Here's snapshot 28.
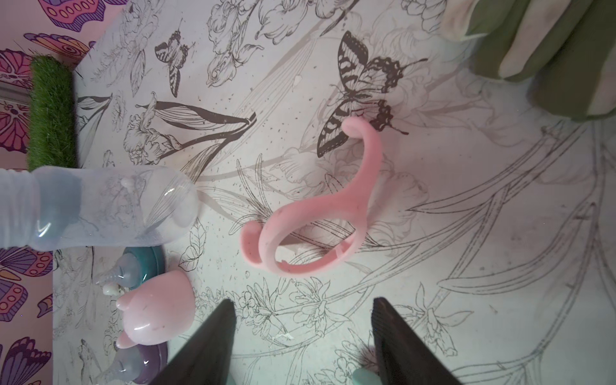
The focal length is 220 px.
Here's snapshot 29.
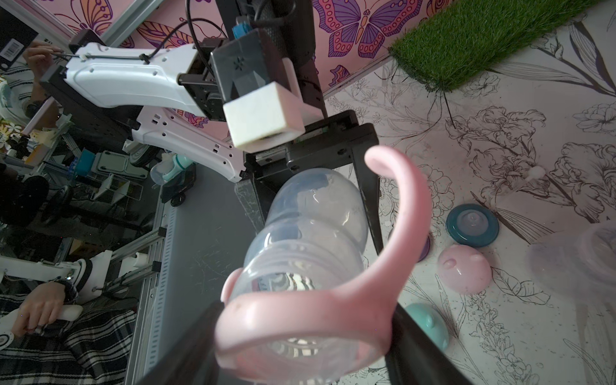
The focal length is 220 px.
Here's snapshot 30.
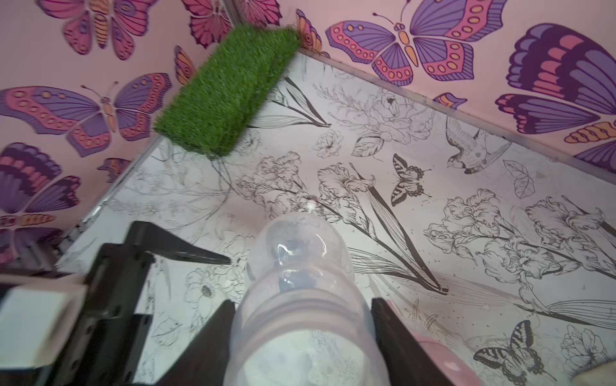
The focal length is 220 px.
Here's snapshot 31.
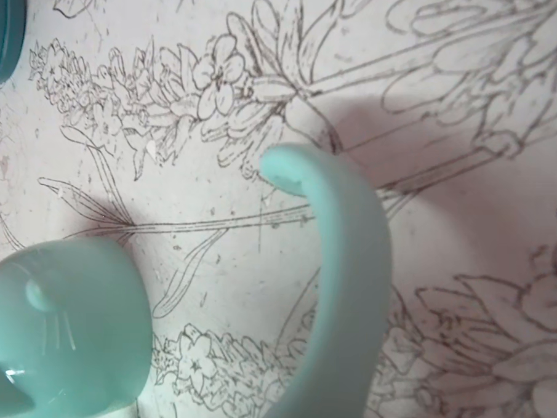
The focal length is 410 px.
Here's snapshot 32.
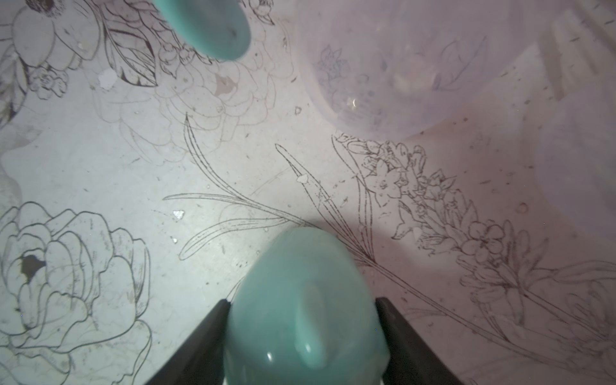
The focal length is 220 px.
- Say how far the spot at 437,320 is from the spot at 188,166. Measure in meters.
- 0.163 m
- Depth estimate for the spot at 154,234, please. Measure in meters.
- 0.127 m
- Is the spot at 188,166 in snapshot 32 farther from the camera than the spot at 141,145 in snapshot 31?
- No
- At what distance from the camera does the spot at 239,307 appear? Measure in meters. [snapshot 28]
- 0.214 m
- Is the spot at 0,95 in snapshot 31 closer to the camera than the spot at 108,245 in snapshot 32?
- No
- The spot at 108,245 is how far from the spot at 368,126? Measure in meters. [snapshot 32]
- 0.166 m
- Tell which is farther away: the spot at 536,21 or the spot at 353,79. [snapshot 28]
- The spot at 353,79
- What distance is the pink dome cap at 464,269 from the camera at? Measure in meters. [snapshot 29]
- 0.306 m
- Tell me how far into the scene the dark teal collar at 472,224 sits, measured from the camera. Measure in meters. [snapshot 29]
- 0.338 m
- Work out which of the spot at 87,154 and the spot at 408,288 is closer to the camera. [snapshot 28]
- The spot at 408,288
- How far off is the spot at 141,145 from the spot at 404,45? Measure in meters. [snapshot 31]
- 0.094 m
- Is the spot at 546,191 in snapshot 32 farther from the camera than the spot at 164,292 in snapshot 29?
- No
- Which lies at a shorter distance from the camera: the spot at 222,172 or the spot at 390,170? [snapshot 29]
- The spot at 390,170
